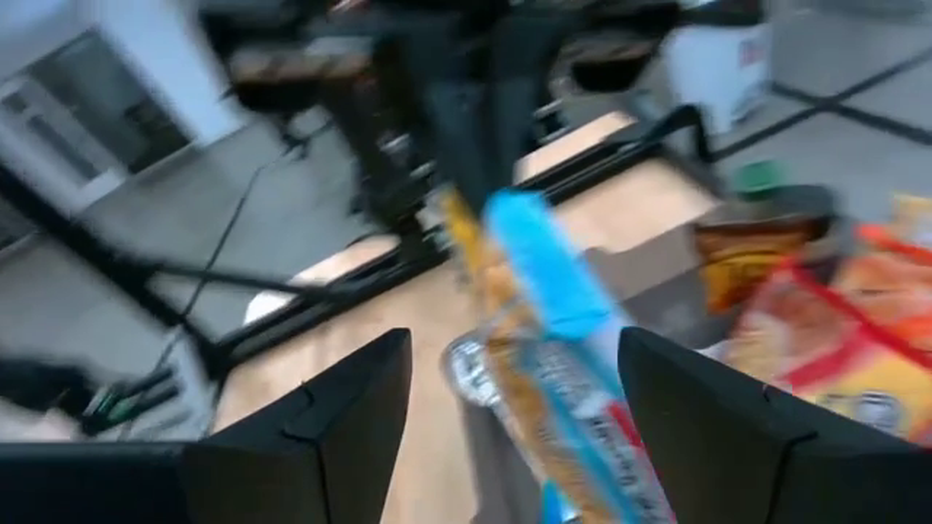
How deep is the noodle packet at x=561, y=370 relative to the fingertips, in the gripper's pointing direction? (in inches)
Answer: 0.5 in.
